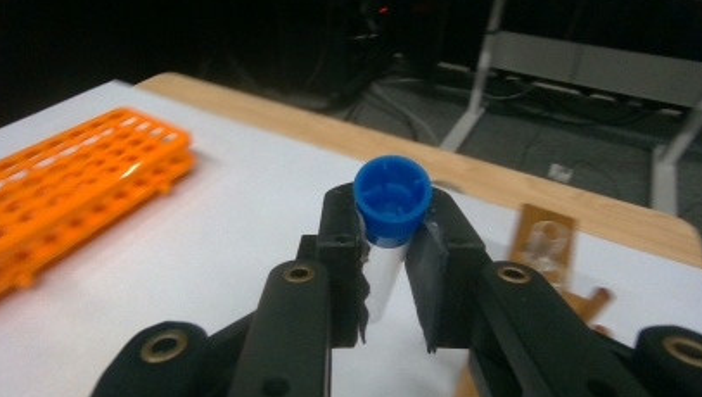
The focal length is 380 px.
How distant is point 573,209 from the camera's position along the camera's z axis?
40.5 cm

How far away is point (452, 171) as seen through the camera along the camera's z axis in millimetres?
457

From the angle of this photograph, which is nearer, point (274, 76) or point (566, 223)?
point (566, 223)

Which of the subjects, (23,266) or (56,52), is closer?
(23,266)

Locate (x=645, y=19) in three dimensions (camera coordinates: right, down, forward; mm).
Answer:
(1122, -682, 1431)

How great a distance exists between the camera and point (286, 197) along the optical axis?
0.389 metres

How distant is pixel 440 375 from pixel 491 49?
1538 millimetres

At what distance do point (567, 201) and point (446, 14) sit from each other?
1300mm

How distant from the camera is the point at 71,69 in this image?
106.2 cm

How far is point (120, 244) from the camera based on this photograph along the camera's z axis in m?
0.340

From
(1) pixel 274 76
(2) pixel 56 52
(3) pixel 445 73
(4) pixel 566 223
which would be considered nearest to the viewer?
(4) pixel 566 223

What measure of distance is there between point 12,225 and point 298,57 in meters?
1.410

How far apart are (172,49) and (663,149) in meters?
1.948

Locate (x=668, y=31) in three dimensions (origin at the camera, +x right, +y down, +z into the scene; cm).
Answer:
(120.1, -63.2, 142.6)

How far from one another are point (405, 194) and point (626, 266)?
34.4 cm

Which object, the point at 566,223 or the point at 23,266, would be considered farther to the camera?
the point at 23,266

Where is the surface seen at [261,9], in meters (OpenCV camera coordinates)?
(-0.349, -0.743, 1.457)

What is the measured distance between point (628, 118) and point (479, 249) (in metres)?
2.116

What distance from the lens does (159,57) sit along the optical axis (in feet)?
4.441

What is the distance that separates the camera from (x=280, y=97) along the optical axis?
1.661 metres

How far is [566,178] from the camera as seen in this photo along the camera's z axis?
1.417m

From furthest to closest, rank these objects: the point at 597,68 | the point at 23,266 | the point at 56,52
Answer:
the point at 597,68
the point at 56,52
the point at 23,266

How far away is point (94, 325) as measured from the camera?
28.0cm
